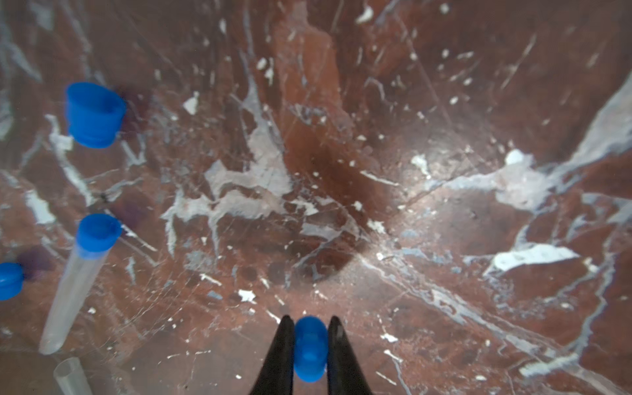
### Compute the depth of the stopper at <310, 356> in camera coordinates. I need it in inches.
3.3 in from the camera.

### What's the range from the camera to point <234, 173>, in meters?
0.096 m.

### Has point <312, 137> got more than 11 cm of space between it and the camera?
no

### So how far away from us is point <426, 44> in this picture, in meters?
0.068 m.

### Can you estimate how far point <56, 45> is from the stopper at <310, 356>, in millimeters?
Best guess: 149 mm.

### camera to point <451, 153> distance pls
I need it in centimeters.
7.9 cm from the camera.

